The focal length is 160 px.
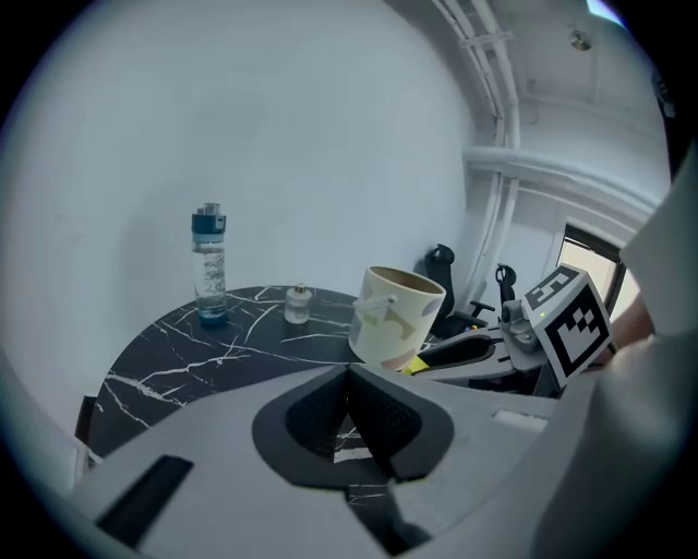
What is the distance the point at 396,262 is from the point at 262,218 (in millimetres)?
883

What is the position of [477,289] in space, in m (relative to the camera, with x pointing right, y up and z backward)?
(1.350, -0.099, -1.469)

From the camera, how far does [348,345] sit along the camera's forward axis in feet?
1.26

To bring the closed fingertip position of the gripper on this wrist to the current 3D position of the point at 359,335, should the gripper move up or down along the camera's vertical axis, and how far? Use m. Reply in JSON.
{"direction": "down", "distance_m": 0.067}

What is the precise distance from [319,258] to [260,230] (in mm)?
290

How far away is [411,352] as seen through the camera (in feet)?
1.04

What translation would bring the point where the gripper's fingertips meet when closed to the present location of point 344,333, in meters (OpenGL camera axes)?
(-0.019, -0.087, -0.313)

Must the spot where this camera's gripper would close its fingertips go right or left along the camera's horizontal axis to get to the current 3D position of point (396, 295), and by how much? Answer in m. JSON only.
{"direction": "right", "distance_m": 0.076}

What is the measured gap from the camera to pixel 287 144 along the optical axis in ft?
1.61

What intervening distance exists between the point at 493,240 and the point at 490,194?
47.5 centimetres

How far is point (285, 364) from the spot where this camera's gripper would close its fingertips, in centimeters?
24.4

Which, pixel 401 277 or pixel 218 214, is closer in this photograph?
pixel 218 214

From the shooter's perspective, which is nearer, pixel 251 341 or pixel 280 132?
pixel 251 341

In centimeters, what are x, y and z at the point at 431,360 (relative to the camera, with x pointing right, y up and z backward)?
(10.5, -10.2, -18.4)

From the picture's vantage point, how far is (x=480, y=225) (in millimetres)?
1465

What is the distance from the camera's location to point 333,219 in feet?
2.41

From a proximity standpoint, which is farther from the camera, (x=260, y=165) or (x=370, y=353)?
(x=260, y=165)

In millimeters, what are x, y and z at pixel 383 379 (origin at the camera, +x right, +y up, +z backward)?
(20, -56, -83)

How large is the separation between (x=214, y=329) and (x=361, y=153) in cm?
89.3

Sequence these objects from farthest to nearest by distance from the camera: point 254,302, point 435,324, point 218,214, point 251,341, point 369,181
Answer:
point 435,324 > point 369,181 > point 254,302 > point 251,341 > point 218,214

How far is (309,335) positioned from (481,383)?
1.157ft

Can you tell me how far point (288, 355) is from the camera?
309 mm

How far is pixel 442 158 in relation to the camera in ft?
3.41

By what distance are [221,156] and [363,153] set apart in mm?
610

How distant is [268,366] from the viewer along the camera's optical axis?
27.0 cm

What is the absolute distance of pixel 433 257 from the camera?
1.29 meters

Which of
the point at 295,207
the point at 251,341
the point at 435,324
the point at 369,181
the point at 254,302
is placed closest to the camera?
the point at 251,341
